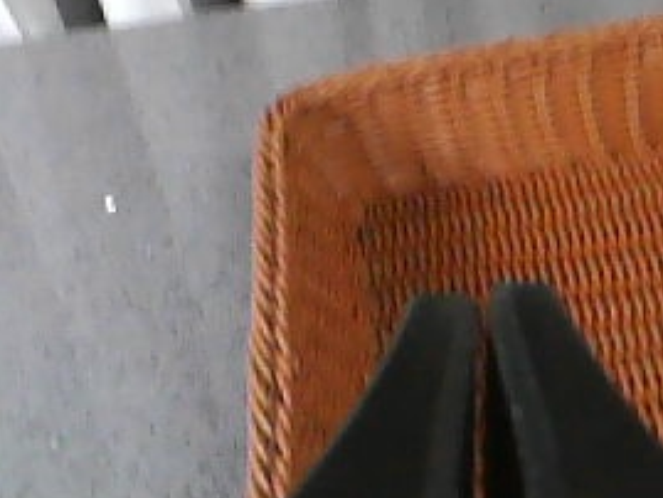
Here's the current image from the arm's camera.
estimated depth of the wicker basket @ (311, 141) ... 56.0 centimeters
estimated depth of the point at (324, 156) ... 56.3 centimeters
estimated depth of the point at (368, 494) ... 8.0 centimeters
